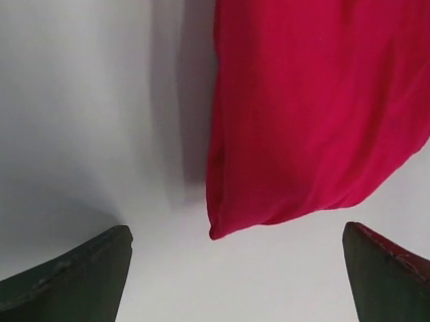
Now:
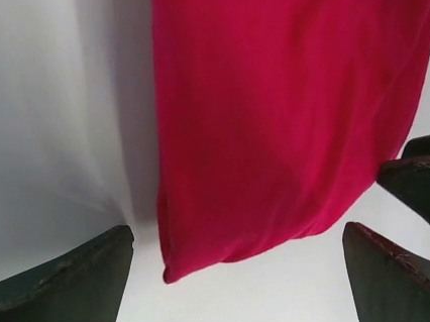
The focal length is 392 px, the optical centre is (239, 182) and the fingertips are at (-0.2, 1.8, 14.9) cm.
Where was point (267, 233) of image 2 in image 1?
[311, 195]
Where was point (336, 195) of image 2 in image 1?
[372, 166]
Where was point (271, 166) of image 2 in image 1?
[317, 131]
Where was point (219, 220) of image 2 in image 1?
[268, 178]
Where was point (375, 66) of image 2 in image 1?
[413, 47]
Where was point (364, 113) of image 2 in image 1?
[401, 91]
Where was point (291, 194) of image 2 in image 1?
[332, 161]
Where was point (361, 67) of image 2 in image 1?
[400, 46]
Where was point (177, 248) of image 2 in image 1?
[229, 201]
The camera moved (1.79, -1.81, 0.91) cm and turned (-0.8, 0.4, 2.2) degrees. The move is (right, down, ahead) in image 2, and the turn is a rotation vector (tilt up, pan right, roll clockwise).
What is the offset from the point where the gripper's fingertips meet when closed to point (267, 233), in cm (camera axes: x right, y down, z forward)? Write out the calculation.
Same point in image 1: (311, 195)
Lens distortion: small
Corrected for the turn = (311, 195) rotated by (0.8, -0.4, -2.2) degrees = (308, 187)
Disparity in y = 187 − 233 = -46 px
Pixels from centre = 187 − 182 = 5 px
Depth = (focal length × move down − pixels from centre × move ahead) ÷ disparity = (392 × (-1.81) − 5 × 0.91) ÷ (-46) = (-709.52 − 4.55) ÷ (-46) = -714.07 ÷ (-46) = 15.5 cm
Right of the camera = (x − centre x) × depth ÷ focal length = (267 − 239) × 15.5 ÷ 392 = 1.1 cm
Down from the camera = (y − centre y) × depth ÷ focal length = (233 − 182) × 15.5 ÷ 392 = 2.0 cm
Offset = (right, down, depth) − fingertips = (1.1, 2.0, 15.5) − (-0.2, 1.8, 14.9) = (1.3, 0.2, 0.6) cm
Between the fingers? yes
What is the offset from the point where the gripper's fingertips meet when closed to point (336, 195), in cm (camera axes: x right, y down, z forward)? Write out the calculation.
Same point in image 1: (372, 166)
Lens distortion: small
Corrected for the turn = (372, 166) rotated by (0.8, -0.4, -2.2) degrees = (368, 156)
Disparity in y = 156 − 195 = -39 px
Pixels from centre = 156 − 182 = -26 px
Depth = (focal length × move down − pixels from centre × move ahead) ÷ disparity = (392 × (-1.81) − (-26) × 0.91) ÷ (-39) = (-709.52 − (-23.66)) ÷ (-39) = -685.86 ÷ (-39) = 17.6 cm
Right of the camera = (x − centre x) × depth ÷ focal length = (336 − 239) × 17.6 ÷ 392 = 4.4 cm
Down from the camera = (y − centre y) × depth ÷ focal length = (195 − 182) × 17.6 ÷ 392 = 0.6 cm
Offset = (right, down, depth) − fingertips = (4.4, 0.6, 17.6) − (-0.2, 1.8, 14.9) = (4.6, -1.2, 2.7) cm
Between the fingers? no
